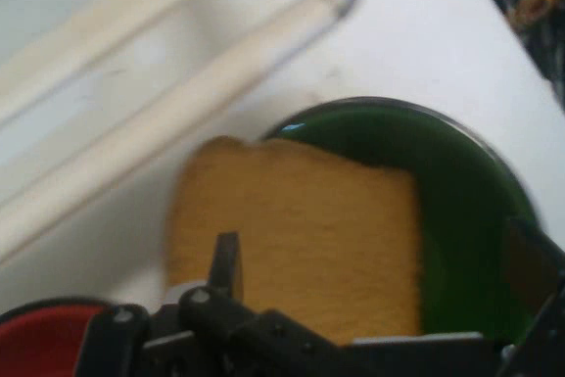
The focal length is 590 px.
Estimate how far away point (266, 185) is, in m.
0.276
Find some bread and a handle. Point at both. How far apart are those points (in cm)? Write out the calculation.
Bread: at (328, 225), depth ~ 28.2 cm
Handle: at (115, 165), depth ~ 24.2 cm
Difference across the image ~ 9.6 cm
Depth difference = 28.2 - 24.2 = 4.0 cm
Total distance = sqrt(difference across the image**2 + depth difference**2) = sqrt(9.6**2 + 4.0**2) = 10.4 cm
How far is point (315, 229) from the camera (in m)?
0.279
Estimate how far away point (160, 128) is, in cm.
24.4
